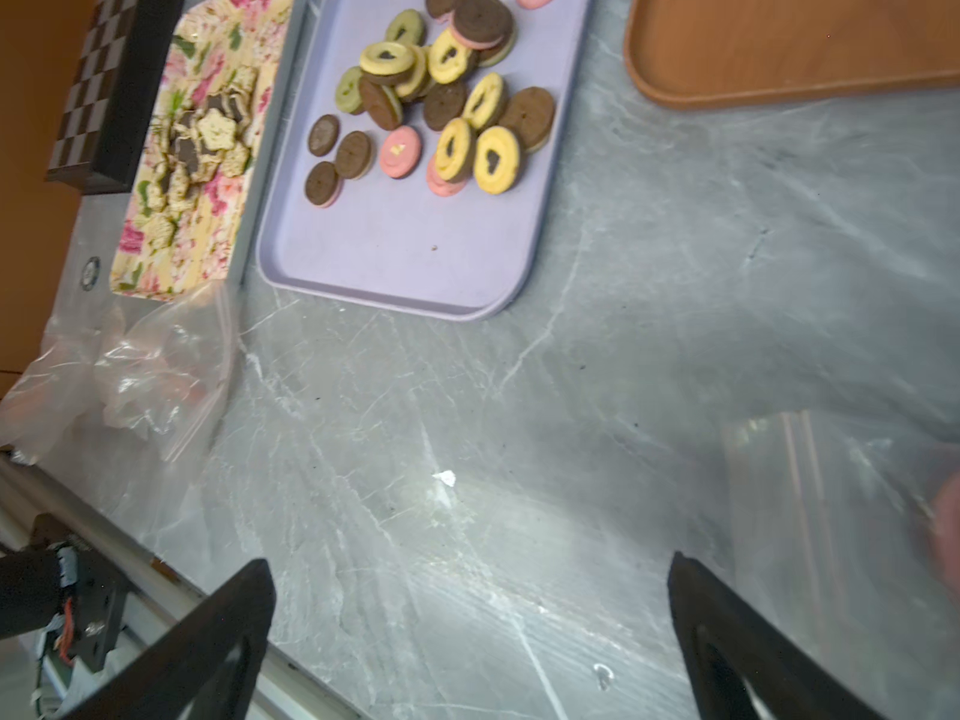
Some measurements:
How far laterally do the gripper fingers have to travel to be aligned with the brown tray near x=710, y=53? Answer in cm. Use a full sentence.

Measured sideways from the fingers, the position of the brown tray near x=710, y=53 is 10.6 cm to the right.

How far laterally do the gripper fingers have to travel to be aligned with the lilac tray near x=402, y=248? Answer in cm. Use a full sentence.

Measured sideways from the fingers, the position of the lilac tray near x=402, y=248 is 4.5 cm to the left.

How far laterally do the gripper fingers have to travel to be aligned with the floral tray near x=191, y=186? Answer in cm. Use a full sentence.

Measured sideways from the fingers, the position of the floral tray near x=191, y=186 is 26.7 cm to the left.

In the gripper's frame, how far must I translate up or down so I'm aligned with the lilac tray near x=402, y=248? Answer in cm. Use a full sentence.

The gripper's vertical error to the lilac tray near x=402, y=248, expressed in its own frame, is 2.9 cm up.

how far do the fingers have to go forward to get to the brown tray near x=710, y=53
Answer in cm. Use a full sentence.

Projected onto the approach axis, the distance from the fingertips to the brown tray near x=710, y=53 comes to 15.7 cm.

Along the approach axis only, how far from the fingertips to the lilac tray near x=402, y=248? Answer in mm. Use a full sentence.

The along-axis distance from the fingertips to the lilac tray near x=402, y=248 works out to 190 mm.

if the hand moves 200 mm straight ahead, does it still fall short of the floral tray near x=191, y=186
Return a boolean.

True

